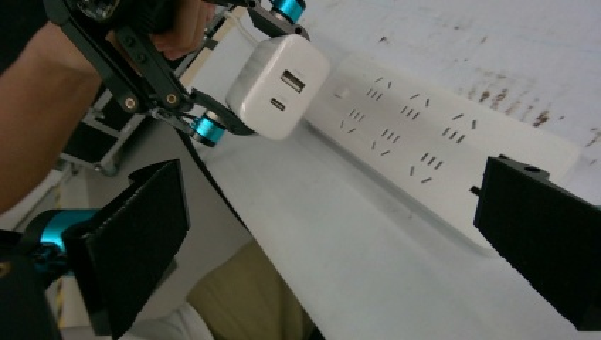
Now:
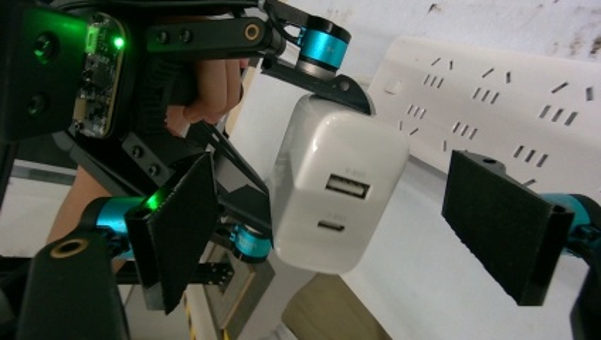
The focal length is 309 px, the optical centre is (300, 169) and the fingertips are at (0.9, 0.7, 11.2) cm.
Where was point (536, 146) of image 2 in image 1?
[436, 154]
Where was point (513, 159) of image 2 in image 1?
[420, 162]
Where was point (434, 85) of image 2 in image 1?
[374, 97]
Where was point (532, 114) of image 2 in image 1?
[437, 131]
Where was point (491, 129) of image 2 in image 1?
[408, 138]
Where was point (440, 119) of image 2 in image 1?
[373, 124]
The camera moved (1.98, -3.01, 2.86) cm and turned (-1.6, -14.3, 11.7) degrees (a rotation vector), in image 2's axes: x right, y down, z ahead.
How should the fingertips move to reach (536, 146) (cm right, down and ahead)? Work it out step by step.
In image 1: (436, 154)
Lens distortion: small
Corrected for the turn = (436, 154) rotated by (1.6, 14.3, -11.7) degrees = (534, 102)
Parallax in y = 102 - 146 = -44 px
Pixels from centre = 102 - 169 = -67 px
Depth = (focal length · move down - pixels from centre · move ahead) / parallax = (309 · (-3.01) - (-67) · 2.86) / (-44) = (-930.09 - (-191.62)) / (-44) = -738.47 / (-44) = 16.8 cm
Right of the camera ≈ 13.0 cm
Down from the camera ≈ -1.3 cm
Offset = (right, down, depth) - fingertips = (13.0, -1.3, 16.8) - (0.9, 0.7, 11.2) = (12.1, -2.0, 5.6) cm
Is that point where the fingertips would close? no
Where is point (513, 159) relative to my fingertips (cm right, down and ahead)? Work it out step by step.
In image 1: (420, 162)
Lens distortion: small
Corrected for the turn = (420, 162) rotated by (1.6, 14.3, -11.7) degrees = (515, 115)
Parallax in y = 115 - 159 = -44 px
Pixels from centre = 115 - 169 = -54 px
Depth = (focal length · move down - pixels from centre · move ahead) / parallax = (309 · (-3.01) - (-54) · 2.86) / (-44) = (-930.09 - (-154.44)) / (-44) = -775.65 / (-44) = 17.6 cm
Right of the camera ≈ 12.3 cm
Down from the camera ≈ -0.6 cm
Offset = (right, down, depth) - fingertips = (12.3, -0.6, 17.6) - (0.9, 0.7, 11.2) = (11.4, -1.3, 6.4) cm
Is that point where the fingertips would close? no
